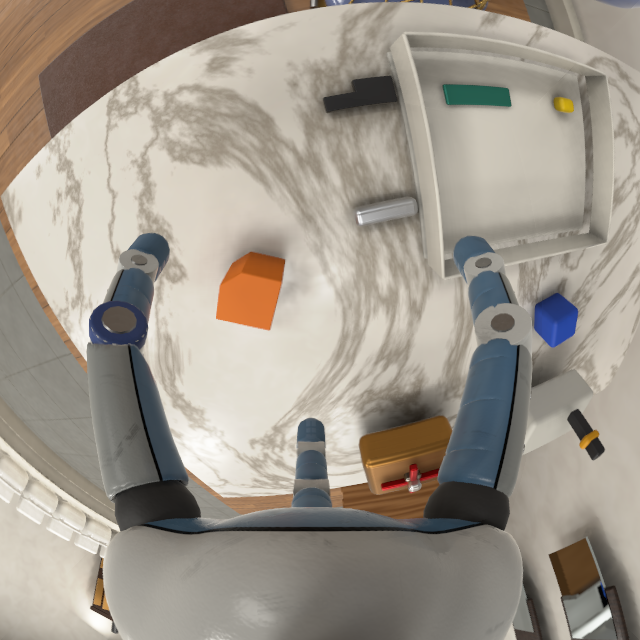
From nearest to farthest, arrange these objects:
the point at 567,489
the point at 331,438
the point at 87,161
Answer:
the point at 87,161, the point at 331,438, the point at 567,489

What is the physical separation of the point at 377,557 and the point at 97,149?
0.973 feet

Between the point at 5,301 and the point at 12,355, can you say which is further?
the point at 12,355

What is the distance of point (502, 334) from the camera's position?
0.07 metres

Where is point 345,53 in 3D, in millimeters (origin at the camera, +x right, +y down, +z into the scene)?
(19, -196, 142)

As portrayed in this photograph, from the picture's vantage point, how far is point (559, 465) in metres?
1.46

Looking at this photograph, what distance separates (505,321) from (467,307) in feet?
0.75

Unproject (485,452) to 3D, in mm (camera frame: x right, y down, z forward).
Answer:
(33, 27, 46)

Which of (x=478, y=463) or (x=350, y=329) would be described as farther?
(x=350, y=329)

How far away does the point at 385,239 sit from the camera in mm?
228

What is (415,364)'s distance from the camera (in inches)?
12.22

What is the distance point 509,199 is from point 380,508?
180.8cm

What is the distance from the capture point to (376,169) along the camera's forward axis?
0.642 ft

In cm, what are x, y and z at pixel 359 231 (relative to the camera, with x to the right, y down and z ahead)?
(3.2, -7.3, 22.4)

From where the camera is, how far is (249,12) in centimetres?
52.8

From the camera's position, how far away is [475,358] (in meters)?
0.07

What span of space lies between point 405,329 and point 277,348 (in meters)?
0.13

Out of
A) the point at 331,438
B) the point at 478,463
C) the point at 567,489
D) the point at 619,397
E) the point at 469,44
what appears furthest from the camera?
the point at 567,489

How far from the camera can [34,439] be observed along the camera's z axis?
191.9cm

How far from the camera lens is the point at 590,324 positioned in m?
0.30

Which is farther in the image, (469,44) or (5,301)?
(5,301)

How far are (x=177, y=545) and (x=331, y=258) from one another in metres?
0.23

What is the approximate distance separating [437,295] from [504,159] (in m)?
0.15
